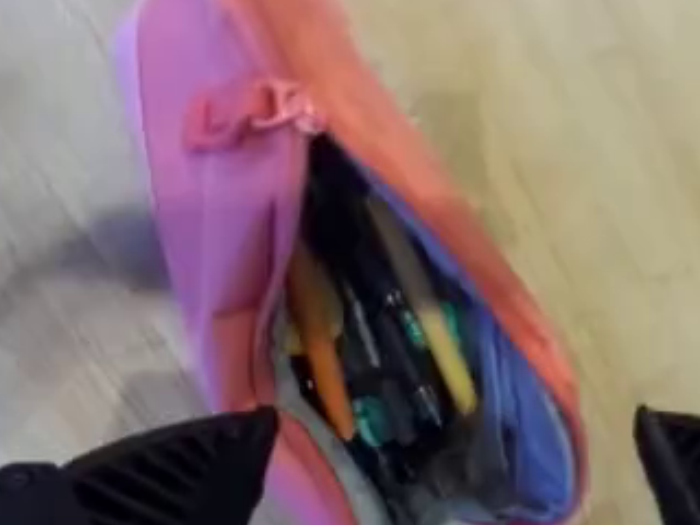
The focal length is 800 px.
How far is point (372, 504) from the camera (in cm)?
26.7
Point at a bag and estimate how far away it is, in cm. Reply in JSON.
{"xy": [281, 147], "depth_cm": 21.6}
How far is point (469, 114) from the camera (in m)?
0.323
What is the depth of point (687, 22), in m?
0.347
